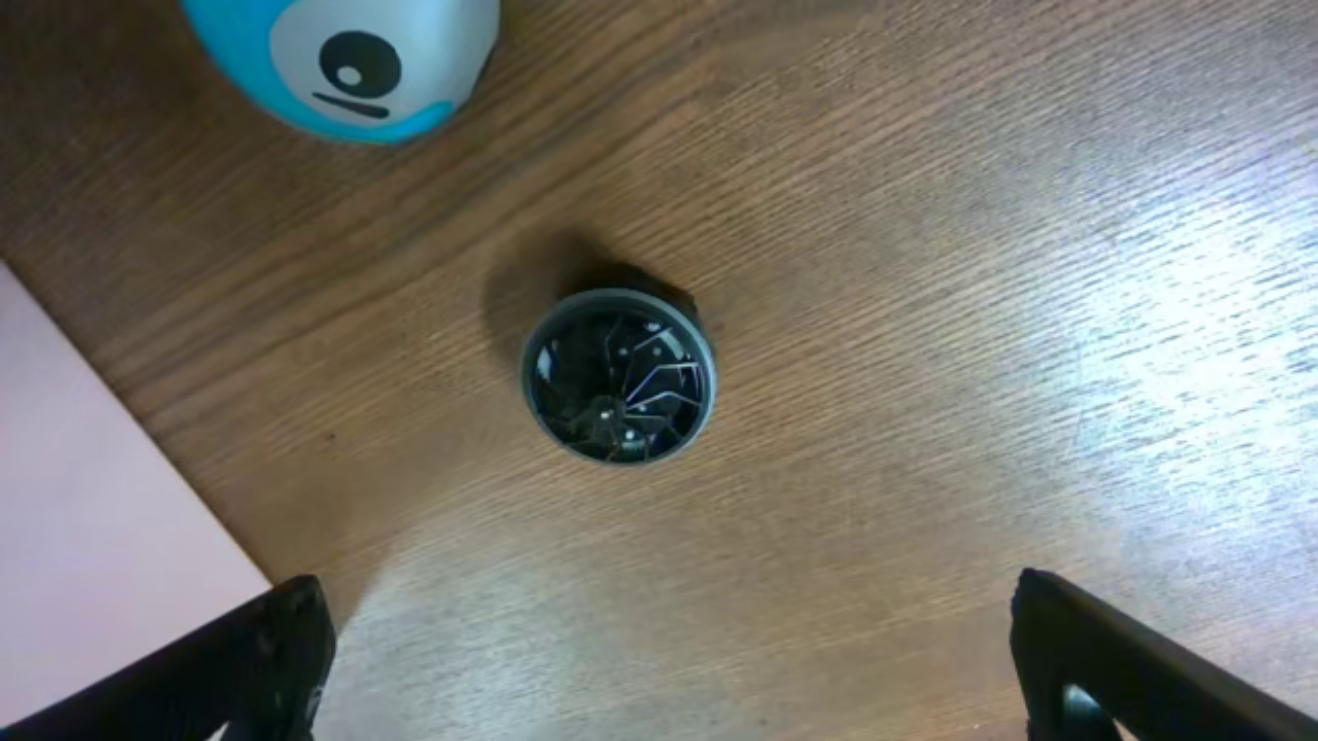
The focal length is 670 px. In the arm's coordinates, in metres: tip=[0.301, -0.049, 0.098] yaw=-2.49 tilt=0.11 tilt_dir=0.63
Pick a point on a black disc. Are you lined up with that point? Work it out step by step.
Black disc: at (616, 379)
Going straight down, the gripper lands at: (692, 366)
Gap right in the picture ≈ -0.019 m
Gap up in the picture ≈ -0.004 m
Picture right, in the arm's axes = (cos(yaw), sin(yaw)) = (cos(-2.49), sin(-2.49)) = (-0.795, -0.606)
Picture up, in the arm's axes = (-sin(yaw), cos(yaw)) = (0.606, -0.795)
Move = gap right · picture right + gap up · picture up = -0.019 · (-0.795, -0.606) + (-0.004) · (0.606, -0.795) = (0.013, 0.015) m
Goal = tip + move = (0.301, -0.049) + (0.013, 0.015) = (0.314, -0.034) m
Length of the move = √(0.013² + 0.015²) = 0.01985 m
Lined up (within 0.02 m)? 0.01985 < 0.02, so yes
